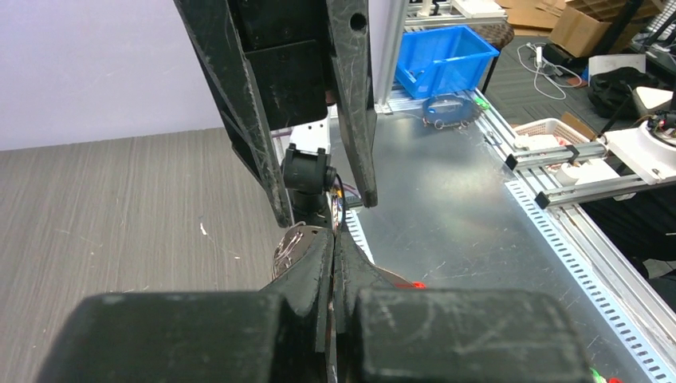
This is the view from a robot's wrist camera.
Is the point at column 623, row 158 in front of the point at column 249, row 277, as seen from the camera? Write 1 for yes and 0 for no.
0
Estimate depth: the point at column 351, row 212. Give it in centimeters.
65.7 cm
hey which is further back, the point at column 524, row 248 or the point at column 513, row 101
the point at column 513, row 101
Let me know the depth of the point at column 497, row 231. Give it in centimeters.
64.8 cm
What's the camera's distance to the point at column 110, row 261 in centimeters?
56.4 cm
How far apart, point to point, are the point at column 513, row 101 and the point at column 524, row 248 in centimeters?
208.5 cm
